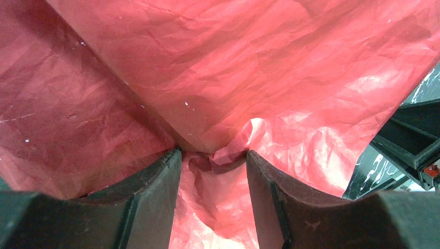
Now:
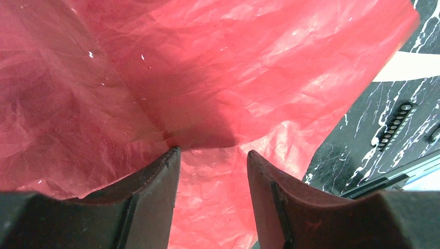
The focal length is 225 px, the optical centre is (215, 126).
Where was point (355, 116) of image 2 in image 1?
hidden
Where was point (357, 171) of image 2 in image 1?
[370, 174]
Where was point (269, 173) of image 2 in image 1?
on the gripper
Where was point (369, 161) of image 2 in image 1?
[379, 163]
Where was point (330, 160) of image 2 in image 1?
hidden
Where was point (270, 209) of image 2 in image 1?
on the gripper
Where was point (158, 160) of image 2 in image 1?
on the gripper
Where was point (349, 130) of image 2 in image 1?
hidden
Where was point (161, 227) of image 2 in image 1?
on the gripper
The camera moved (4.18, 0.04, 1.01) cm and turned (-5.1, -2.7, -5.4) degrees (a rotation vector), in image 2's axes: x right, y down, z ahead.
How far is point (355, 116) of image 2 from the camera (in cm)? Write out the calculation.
Match in image 1: hidden, so can't triangulate
Estimated depth ≈ 25.6 cm
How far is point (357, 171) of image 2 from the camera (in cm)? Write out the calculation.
Match in image 1: (370, 174)
Lens distortion: small
Without the rotation = (370, 174) rotated by (5.1, 2.7, 5.4) degrees = (379, 170)
Parallax in x = 379 - 357 = 22 px
Pixels from centre = 379 - 215 = 164 px
Depth = (focal length × move right - pixels from centre × move ahead) / parallax = (225 × 4.18 - 164 × 1.01) / 22 = (940.5 - 165.64) / 22 = 774.86 / 22 = 35.2 cm
